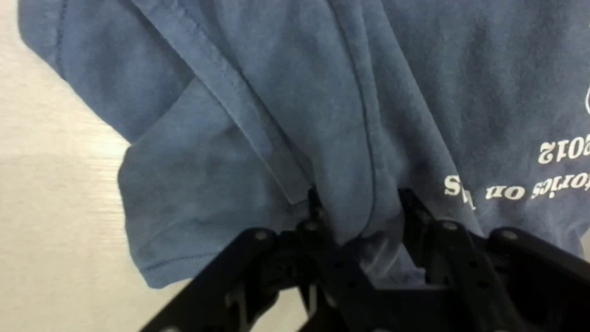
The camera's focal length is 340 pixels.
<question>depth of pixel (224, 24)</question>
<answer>It's roughly 13.3 cm from the lens.</answer>
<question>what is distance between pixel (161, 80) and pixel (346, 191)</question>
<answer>Approximately 9.5 cm.</answer>
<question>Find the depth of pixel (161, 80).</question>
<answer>Its depth is about 15.1 cm.</answer>
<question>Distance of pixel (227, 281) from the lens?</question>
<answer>Looks like 9.6 cm.</answer>
